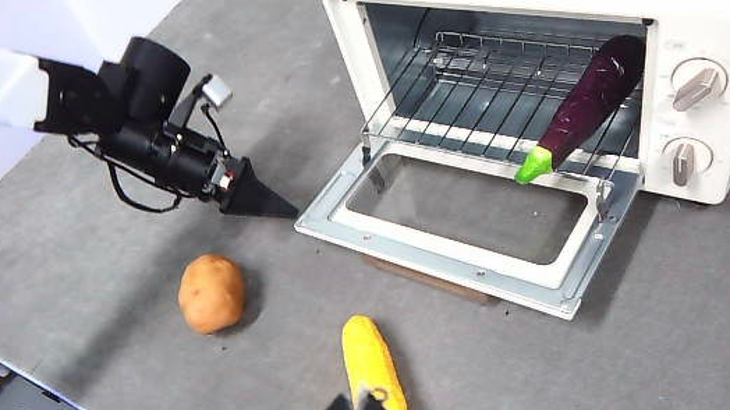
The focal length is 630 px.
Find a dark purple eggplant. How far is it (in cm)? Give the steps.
Position in the image: (589, 99)
Edge pixels: (545, 173), (636, 38)
Apparent size = √((636 - 545)² + (173 - 38)²) = 163 px
Actual size ≈ 13.9 cm
Distance = focal length · actual size / apparent size = 630 · 13.9 / 163 = 53.7 cm
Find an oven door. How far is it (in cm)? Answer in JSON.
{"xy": [467, 219], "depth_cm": 63.7}
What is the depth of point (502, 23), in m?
0.692
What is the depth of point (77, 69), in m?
0.529
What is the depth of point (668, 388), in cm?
48.4
